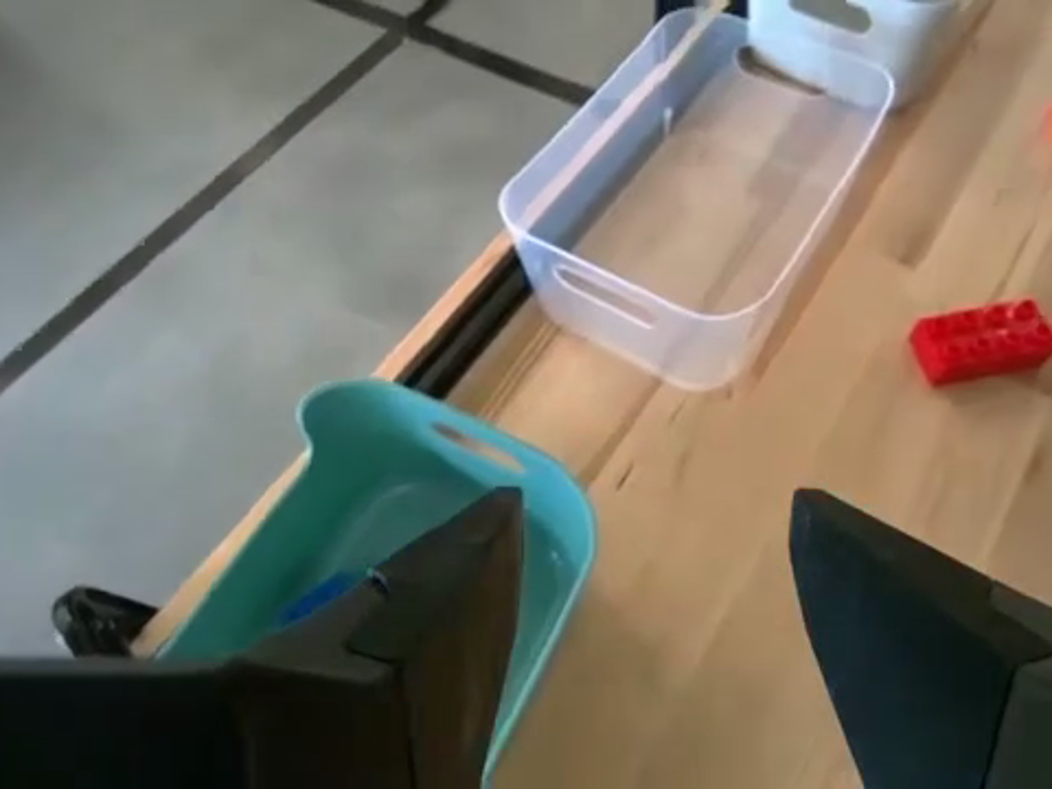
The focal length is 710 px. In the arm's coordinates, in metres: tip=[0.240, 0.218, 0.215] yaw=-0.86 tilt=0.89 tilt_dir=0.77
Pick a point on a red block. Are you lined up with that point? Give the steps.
Red block: at (987, 340)
Spot straight below the gripper: (674, 718)
Gap right in the image ≈ 0.170 m
Gap up in the image ≈ 0.174 m
Image right, in the arm's axes = (cos(yaw), sin(yaw)) = (cos(-0.86), sin(-0.86)) = (0.652, -0.758)
Image up, in the arm's axes = (-sin(yaw), cos(yaw)) = (0.758, 0.652)
Move = gap right × image right + gap up × image up = 0.170 × (0.652, -0.758) + 0.174 × (0.758, 0.652) = (0.243, -0.015) m
Target = tip + move = (0.240, 0.218) + (0.243, -0.015) = (0.483, 0.203) m
Length of the move = √(0.243² + (-0.015)²) = 0.243 m
Lined up (within 0.02 m)? 0.243 ≥ 0.02, so no
